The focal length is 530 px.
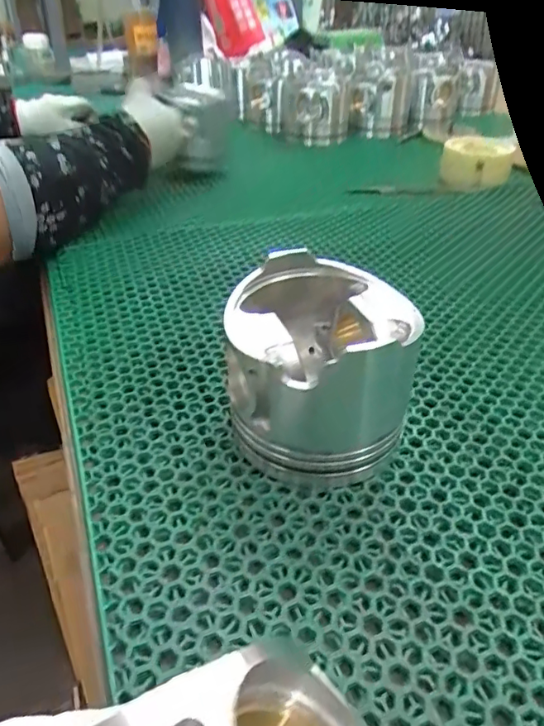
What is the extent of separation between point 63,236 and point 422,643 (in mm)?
497

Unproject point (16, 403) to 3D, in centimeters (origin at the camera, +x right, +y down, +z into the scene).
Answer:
(-35.9, 5.7, 74.3)

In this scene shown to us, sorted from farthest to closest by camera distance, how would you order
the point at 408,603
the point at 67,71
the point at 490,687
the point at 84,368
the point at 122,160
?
the point at 67,71
the point at 122,160
the point at 84,368
the point at 408,603
the point at 490,687

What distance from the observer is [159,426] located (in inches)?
13.93

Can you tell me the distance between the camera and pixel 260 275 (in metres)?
0.332

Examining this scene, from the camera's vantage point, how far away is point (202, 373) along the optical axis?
40.0cm

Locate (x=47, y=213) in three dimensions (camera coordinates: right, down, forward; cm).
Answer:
(-21.3, -14.2, 50.2)

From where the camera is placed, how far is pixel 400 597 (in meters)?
0.261

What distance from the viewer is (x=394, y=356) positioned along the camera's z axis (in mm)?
268

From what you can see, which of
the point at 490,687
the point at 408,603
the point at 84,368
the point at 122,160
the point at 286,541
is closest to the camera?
the point at 490,687

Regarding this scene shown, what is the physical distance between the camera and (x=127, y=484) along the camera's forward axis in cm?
31.7

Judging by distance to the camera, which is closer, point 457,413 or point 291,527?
point 291,527

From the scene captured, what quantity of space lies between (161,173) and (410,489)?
1.648 ft

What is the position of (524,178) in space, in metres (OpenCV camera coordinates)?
(0.360, -0.264, 0.756)

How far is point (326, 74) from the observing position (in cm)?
101.4

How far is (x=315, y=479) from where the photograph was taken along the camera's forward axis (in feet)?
1.013

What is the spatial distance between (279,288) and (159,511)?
0.510 feet

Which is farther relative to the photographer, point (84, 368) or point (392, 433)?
point (84, 368)

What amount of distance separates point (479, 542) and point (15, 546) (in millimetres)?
907

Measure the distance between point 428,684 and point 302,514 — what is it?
0.336 ft

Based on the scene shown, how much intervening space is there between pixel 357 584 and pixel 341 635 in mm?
27

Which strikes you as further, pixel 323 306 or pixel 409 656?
pixel 323 306

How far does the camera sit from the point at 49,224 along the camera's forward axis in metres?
0.517
